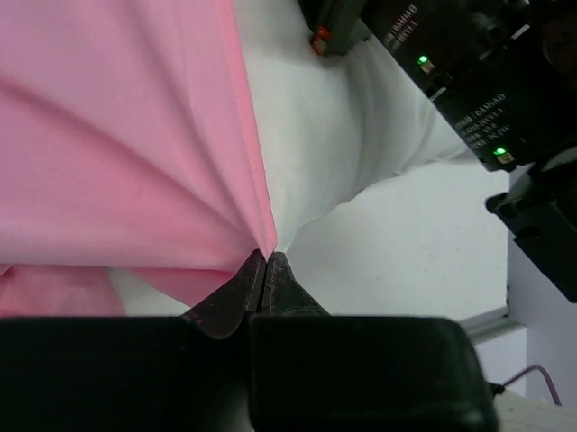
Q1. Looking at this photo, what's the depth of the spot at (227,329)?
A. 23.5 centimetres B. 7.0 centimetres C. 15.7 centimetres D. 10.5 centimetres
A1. B

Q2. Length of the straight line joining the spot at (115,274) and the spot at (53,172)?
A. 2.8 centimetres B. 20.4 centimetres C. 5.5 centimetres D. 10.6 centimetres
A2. B

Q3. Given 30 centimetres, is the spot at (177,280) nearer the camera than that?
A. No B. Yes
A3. B

